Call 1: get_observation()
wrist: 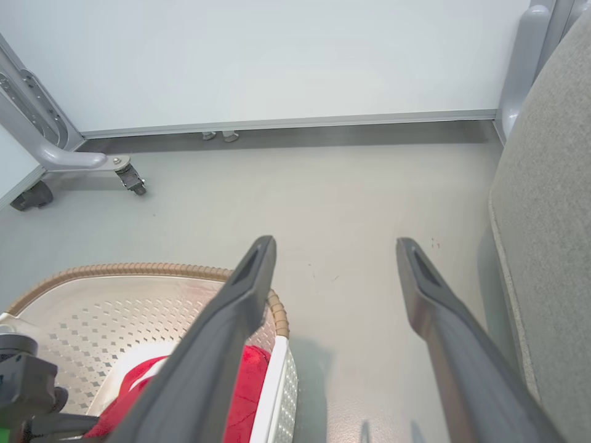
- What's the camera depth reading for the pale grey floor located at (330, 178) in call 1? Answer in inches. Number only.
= 22.8
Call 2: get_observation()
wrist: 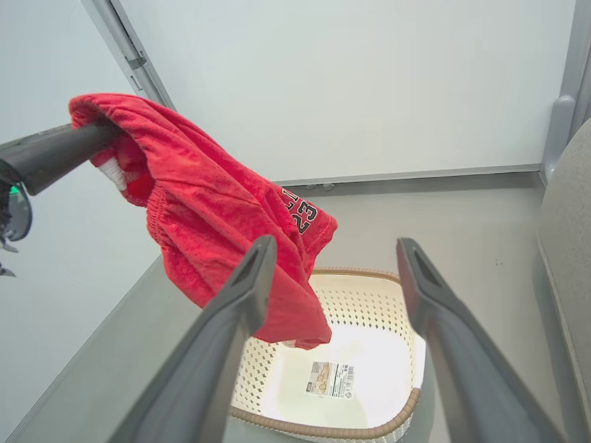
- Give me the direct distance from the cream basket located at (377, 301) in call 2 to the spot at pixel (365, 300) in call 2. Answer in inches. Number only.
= 0.8
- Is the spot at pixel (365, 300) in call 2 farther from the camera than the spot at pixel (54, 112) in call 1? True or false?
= False.
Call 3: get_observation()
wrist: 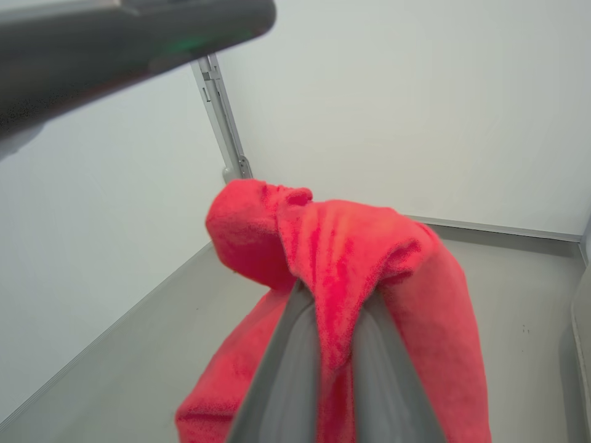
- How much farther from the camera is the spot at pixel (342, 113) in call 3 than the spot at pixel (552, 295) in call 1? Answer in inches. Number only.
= 22.7
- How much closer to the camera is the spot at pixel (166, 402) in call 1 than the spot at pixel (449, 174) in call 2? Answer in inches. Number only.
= 26.8
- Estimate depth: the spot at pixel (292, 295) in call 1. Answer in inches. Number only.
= 16.8
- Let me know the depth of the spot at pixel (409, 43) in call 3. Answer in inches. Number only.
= 23.6
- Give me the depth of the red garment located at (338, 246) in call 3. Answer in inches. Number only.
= 3.3
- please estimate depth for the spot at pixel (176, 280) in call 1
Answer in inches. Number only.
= 12.2
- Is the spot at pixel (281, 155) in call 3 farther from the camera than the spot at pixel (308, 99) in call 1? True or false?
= True.
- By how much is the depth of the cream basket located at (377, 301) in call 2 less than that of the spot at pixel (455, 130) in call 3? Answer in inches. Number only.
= 5.7
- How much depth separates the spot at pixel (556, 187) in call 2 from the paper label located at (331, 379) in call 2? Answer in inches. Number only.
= 4.8
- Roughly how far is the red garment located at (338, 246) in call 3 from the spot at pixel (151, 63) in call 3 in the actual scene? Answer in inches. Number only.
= 2.5
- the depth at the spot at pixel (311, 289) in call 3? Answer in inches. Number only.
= 3.0
